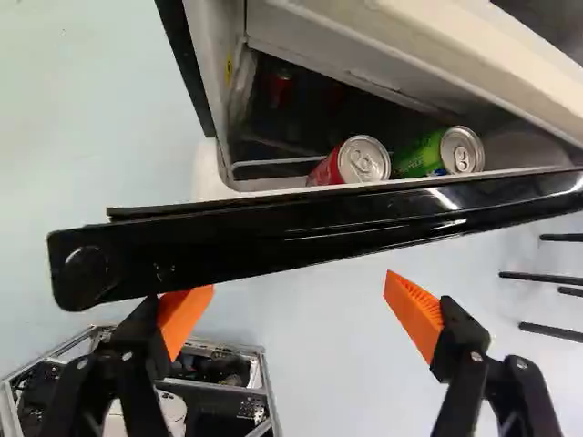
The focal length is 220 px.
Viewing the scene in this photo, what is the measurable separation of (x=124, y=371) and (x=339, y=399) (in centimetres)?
110.0

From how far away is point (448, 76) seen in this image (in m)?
0.162

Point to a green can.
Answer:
[458,151]

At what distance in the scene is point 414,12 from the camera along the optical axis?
0.133 meters

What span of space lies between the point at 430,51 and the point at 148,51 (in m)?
1.124

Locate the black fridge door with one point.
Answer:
[337, 228]

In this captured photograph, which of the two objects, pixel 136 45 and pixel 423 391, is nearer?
pixel 136 45

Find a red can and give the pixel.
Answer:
(363, 159)

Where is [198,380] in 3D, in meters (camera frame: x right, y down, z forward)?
(-0.319, 0.479, 0.674)

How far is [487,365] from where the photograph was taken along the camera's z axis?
9.9cm

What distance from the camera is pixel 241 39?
253 mm

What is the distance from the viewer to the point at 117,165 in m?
0.786

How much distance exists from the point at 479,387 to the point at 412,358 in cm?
118.8

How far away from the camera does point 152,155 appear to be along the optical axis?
0.816 metres

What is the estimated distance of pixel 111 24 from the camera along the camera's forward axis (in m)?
0.806

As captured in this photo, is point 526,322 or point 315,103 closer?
point 315,103

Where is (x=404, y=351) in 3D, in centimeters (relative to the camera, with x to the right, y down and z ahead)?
(49.1, 59.0, 102.2)

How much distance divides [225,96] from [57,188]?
877 millimetres

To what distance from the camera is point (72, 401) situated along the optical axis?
3.20 inches

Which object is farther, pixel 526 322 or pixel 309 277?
pixel 526 322
